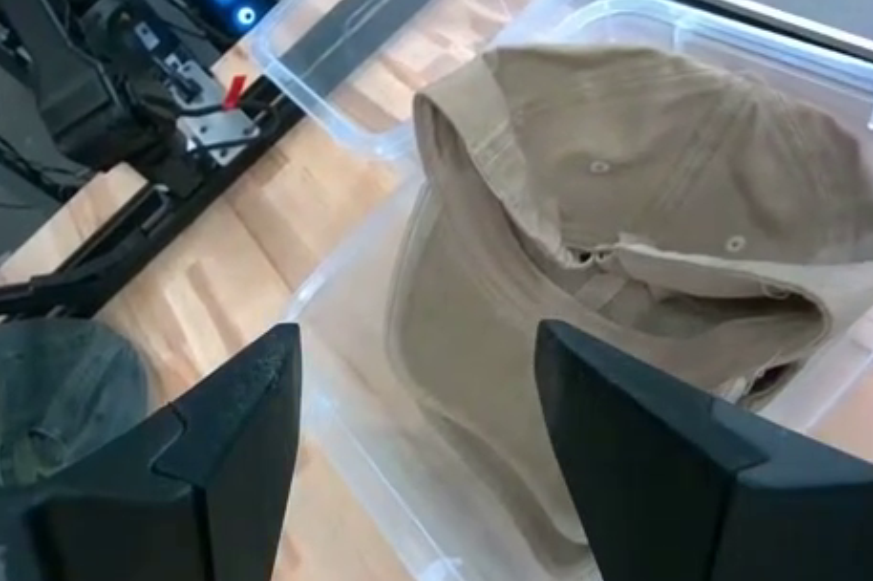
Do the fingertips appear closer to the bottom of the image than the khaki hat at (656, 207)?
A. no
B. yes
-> B
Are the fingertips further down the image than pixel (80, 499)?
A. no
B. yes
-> A
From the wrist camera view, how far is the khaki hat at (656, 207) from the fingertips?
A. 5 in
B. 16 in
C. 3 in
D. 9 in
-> D
